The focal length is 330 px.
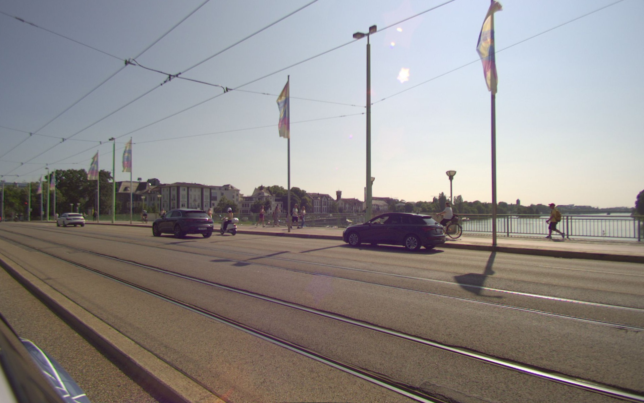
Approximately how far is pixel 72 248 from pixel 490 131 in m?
17.1

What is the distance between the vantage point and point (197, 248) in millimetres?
12305

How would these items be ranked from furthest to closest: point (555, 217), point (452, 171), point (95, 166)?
point (95, 166) → point (452, 171) → point (555, 217)

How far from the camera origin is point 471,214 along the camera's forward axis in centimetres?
1839

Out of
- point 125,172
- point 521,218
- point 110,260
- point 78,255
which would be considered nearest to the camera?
point 110,260

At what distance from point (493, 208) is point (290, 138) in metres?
12.7

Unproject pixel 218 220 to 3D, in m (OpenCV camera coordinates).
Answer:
(-5.23, 1.04, 17.76)

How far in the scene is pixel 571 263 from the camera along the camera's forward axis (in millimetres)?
9376

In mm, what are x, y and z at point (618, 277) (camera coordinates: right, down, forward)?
(6540, 1626, 7267)

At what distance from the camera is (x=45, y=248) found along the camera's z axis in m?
12.9

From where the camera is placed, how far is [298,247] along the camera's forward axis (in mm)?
13526

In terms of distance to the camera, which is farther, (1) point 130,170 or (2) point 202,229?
(1) point 130,170

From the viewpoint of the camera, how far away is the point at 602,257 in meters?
10.8

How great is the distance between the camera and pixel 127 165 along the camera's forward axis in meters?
38.9

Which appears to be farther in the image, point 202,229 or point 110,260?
point 202,229

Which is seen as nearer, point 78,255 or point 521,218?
point 78,255

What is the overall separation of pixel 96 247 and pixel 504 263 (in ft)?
46.8

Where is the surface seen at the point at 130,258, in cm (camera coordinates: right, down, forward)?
(-545, 164, 980)

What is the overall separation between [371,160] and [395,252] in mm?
6655

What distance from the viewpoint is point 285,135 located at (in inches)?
836

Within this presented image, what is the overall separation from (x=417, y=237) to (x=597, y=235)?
30.2 ft

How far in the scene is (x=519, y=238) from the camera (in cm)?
1559

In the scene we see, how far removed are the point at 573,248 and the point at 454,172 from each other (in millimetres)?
7840
